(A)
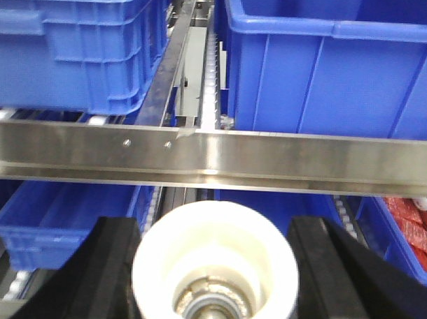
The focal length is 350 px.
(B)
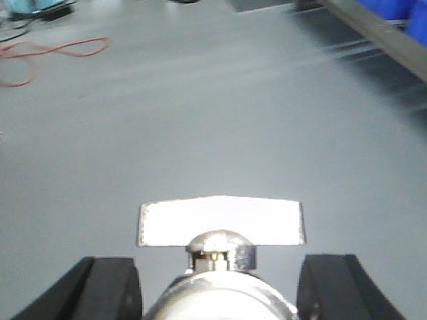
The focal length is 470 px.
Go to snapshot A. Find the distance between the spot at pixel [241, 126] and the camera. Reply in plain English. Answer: Its depth is about 49.3 cm.
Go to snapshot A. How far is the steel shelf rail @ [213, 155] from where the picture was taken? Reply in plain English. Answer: That's 48.3 cm.
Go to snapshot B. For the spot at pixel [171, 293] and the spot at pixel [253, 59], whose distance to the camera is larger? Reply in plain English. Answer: The spot at pixel [253, 59] sits farther back.
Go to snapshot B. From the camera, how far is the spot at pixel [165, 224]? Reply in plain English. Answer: About 18.2 cm.
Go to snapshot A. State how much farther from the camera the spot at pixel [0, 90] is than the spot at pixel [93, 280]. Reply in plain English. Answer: Estimated 41.7 cm.
